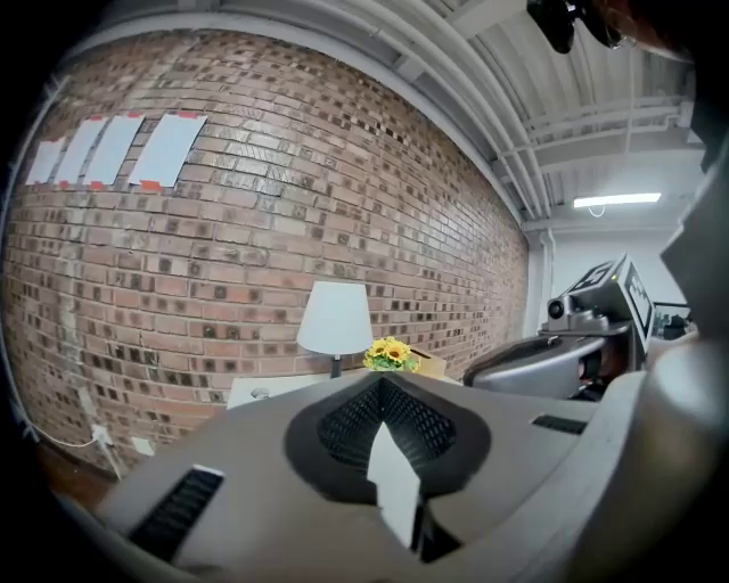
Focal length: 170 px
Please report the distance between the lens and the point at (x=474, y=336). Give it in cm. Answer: Approximately 130.1 cm.
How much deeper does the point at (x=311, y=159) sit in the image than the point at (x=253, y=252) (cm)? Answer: Approximately 7.3 cm.
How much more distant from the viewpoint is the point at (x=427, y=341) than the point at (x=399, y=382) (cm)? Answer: Approximately 86.0 cm.
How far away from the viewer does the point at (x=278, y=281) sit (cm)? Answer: Approximately 51.7 cm.
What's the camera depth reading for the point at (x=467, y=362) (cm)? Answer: Approximately 127.6 cm.
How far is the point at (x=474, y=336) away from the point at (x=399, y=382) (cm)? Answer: Approximately 150.6 cm.
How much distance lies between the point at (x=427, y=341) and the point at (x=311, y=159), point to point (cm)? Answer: Approximately 104.6 cm.
